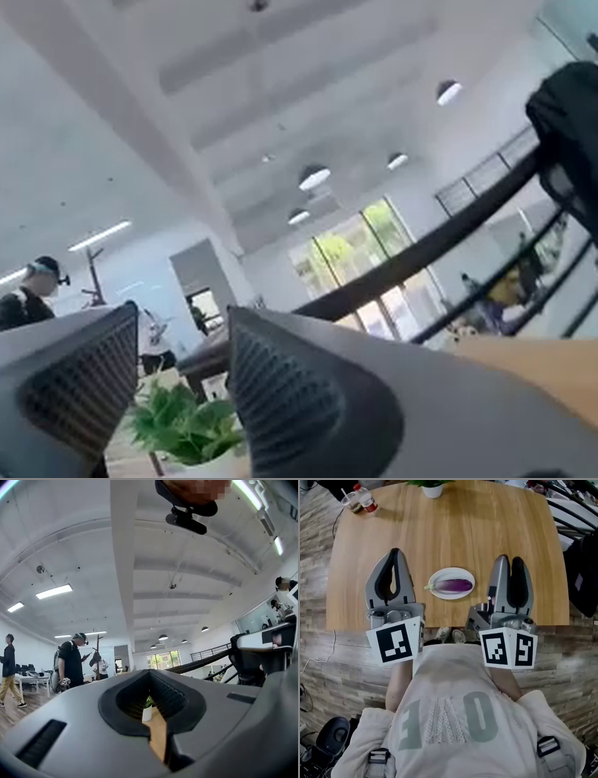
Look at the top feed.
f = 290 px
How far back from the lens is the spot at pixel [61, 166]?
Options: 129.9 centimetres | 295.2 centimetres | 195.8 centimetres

295.2 centimetres

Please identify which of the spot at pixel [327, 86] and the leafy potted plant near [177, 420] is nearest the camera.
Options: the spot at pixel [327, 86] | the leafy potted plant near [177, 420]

the leafy potted plant near [177, 420]

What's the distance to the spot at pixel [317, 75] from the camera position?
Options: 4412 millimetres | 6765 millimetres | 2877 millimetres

4412 millimetres

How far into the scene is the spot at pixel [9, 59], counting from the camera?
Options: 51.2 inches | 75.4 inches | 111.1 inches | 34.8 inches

51.2 inches

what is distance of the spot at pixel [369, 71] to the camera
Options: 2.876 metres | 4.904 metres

4.904 metres

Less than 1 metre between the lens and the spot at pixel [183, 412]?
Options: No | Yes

Yes

